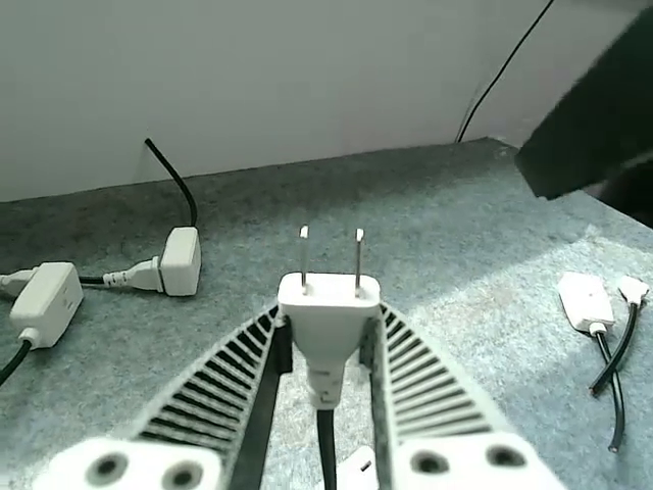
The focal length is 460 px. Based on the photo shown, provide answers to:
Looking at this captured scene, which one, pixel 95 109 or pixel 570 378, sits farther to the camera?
pixel 95 109

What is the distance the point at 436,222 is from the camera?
49.2cm

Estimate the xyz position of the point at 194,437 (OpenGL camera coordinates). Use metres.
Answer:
(-0.023, -0.034, -0.081)

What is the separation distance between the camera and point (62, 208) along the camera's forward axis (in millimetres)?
397

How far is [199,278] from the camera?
0.350 m

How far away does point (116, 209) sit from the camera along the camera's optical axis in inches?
16.11

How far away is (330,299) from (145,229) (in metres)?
0.321

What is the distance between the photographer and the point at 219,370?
0.099 meters

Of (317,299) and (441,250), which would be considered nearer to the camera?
(317,299)

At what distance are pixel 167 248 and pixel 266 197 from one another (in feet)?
0.533

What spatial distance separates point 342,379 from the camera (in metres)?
0.130

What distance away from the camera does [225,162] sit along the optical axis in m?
0.490

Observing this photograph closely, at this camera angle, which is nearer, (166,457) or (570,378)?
(166,457)

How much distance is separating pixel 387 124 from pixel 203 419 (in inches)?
21.72

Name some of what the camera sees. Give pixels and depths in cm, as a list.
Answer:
- white two-prong plug (330, 306): 11.2 cm

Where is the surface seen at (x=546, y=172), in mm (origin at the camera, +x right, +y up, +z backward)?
(47, 16, -100)

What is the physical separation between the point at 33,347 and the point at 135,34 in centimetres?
25.5

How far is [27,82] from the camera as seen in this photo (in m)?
0.350
